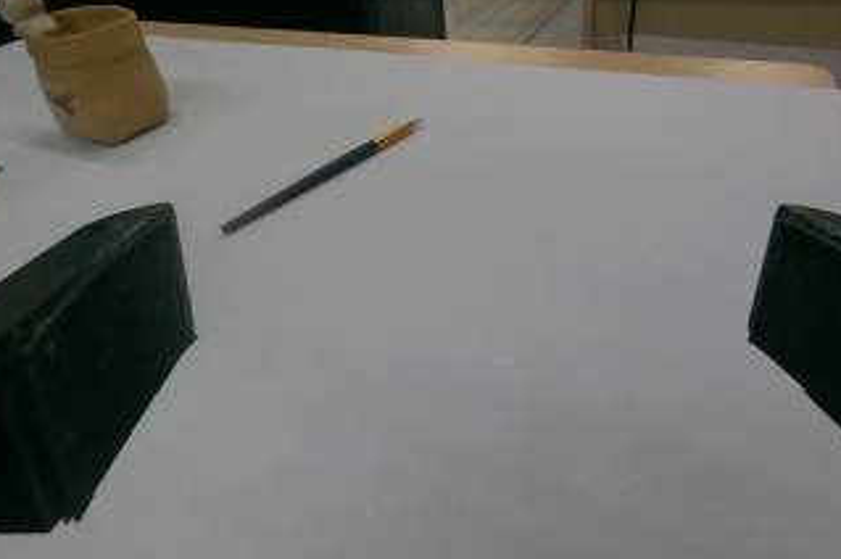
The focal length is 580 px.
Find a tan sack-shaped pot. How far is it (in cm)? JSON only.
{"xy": [101, 72], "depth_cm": 37.2}
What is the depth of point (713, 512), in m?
0.16
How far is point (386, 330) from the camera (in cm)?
23.2
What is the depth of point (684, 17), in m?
1.38
